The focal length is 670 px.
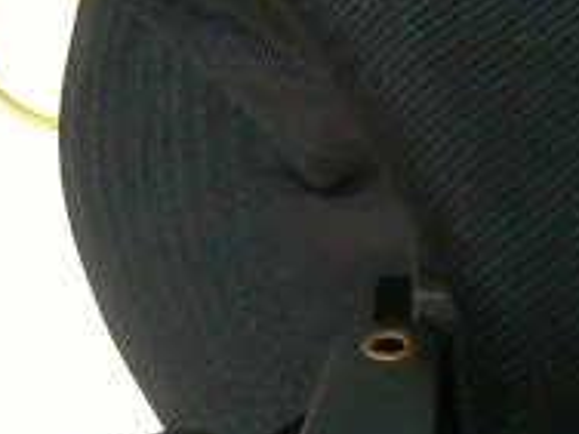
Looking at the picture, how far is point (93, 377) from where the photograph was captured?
1.188 feet

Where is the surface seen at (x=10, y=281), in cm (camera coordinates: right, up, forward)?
(-14.1, -3.3, 37.8)

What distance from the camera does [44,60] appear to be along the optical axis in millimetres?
399

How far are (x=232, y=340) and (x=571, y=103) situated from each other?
0.105m

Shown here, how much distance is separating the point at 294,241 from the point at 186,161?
3.2cm

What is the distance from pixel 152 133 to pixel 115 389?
22.8cm

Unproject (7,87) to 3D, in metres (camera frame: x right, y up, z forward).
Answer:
(-0.150, 0.071, 0.399)

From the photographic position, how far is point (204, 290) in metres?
0.154

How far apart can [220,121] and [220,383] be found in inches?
2.38

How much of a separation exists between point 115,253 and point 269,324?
38 millimetres

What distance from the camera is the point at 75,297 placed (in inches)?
14.61

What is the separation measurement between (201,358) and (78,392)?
0.234m

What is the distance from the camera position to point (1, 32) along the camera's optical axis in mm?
405

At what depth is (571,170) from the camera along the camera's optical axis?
0.201 ft

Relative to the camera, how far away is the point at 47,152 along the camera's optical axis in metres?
0.389

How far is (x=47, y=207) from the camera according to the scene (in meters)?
0.383

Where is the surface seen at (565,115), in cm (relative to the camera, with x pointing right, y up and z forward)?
(2.7, 1.0, 6.2)

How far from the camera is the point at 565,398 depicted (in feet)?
0.211
